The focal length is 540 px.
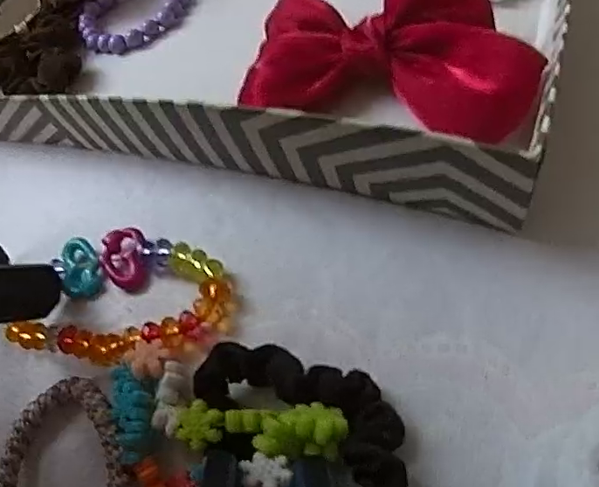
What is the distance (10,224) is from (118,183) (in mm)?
55

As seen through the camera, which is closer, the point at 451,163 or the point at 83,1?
the point at 451,163

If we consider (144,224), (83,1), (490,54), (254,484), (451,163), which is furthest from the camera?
(83,1)

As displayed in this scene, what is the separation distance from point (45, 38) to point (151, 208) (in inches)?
5.38

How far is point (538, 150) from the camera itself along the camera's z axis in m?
0.12

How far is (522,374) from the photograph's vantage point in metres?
0.13

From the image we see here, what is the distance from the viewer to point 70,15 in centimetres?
26.8

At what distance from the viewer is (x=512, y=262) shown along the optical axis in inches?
5.88

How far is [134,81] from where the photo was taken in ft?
0.77

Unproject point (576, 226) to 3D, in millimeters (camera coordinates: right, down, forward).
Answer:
(86, -8, 151)

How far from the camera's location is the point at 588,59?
187 mm

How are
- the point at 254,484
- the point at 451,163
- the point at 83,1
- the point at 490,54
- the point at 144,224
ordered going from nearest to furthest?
the point at 254,484
the point at 451,163
the point at 490,54
the point at 144,224
the point at 83,1

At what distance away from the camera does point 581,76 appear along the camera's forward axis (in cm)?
18.3

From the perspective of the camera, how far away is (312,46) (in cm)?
19.0

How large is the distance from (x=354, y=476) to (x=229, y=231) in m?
0.09

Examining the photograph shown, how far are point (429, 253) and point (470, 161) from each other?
0.03 m

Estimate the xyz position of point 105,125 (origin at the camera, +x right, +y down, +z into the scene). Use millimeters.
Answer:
(-71, -46, 189)

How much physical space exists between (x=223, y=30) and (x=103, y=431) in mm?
185

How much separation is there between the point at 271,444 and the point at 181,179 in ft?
0.36

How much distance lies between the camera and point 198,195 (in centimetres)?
18.6

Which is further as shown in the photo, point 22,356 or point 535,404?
point 22,356

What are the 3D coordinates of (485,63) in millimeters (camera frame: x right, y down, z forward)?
(61, -60, 162)

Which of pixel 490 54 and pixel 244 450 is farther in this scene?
pixel 490 54
